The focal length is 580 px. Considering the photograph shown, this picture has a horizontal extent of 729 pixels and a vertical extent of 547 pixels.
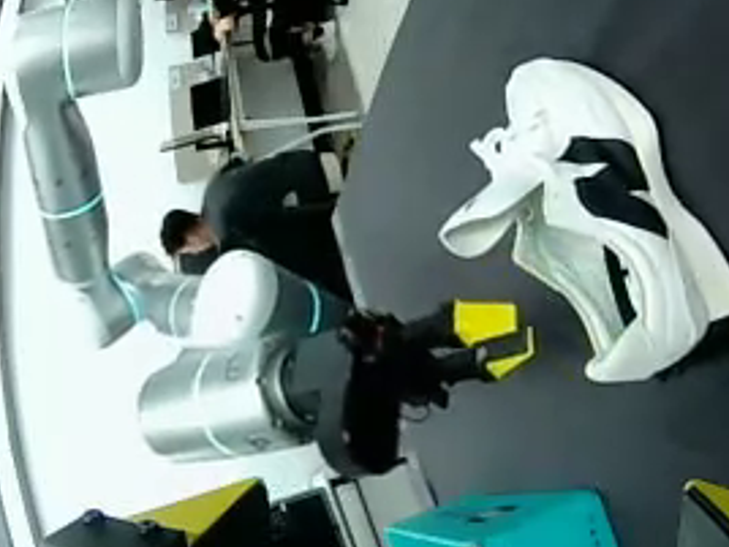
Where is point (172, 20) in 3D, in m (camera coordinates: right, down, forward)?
(-1.633, -2.008, 4.178)

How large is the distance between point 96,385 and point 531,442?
3151 millimetres

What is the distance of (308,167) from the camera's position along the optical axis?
255.0 cm

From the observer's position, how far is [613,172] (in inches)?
14.74

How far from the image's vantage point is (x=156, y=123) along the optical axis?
385.1 centimetres

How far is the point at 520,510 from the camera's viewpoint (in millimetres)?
593

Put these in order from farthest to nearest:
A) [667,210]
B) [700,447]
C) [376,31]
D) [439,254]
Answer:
[376,31], [439,254], [700,447], [667,210]

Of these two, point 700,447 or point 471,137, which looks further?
point 471,137

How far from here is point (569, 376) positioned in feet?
1.853

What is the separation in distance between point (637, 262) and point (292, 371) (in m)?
0.269

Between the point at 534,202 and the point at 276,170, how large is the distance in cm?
220.3

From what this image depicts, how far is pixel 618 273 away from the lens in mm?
391

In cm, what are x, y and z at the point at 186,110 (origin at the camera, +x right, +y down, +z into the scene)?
(-124.5, -108.9, 368.9)

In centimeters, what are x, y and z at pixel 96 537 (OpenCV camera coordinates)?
(-4.1, 3.8, 7.2)

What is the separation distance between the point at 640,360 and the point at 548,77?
0.236m

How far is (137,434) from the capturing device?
3.138 meters

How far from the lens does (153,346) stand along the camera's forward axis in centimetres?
334.0

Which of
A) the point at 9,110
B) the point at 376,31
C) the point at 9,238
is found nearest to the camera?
the point at 376,31

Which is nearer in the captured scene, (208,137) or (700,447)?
(700,447)

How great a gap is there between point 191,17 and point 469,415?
420.1 cm

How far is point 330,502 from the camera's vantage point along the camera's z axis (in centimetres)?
272.7

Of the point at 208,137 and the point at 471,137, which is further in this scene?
the point at 208,137

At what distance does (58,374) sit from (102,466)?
2.003ft
